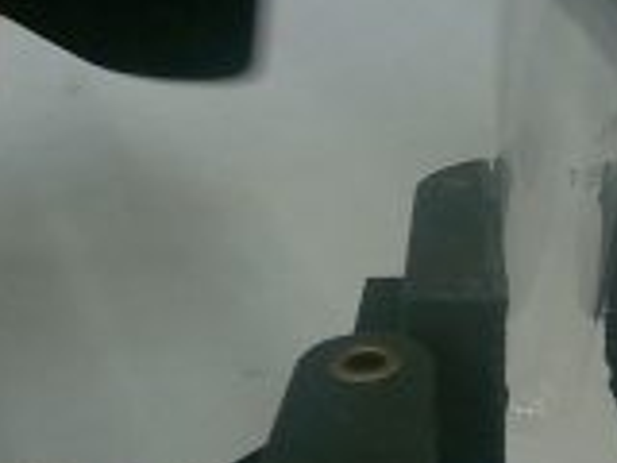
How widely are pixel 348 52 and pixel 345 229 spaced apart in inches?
3.19

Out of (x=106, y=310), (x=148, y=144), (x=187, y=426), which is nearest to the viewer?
(x=187, y=426)

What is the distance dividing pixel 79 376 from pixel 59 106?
4.61 inches

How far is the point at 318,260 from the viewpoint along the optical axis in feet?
0.772

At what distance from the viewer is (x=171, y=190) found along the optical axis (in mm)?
270

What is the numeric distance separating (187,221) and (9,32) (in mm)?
142

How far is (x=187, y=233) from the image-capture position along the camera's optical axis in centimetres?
25.7

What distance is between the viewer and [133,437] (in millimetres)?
215

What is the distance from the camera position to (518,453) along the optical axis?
0.597 feet

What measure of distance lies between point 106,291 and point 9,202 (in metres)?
0.057

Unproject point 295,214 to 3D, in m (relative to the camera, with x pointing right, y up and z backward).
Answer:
(-0.003, 0.005, -0.250)

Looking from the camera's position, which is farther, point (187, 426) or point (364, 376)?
point (187, 426)

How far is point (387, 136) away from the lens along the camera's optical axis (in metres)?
0.260

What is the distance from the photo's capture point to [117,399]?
22.4 cm

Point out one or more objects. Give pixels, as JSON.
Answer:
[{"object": "clear glass tube", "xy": [584, 71]}]

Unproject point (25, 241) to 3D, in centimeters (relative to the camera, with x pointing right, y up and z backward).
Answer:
(-8.1, -0.3, -27.3)

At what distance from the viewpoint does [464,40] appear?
28.1 cm
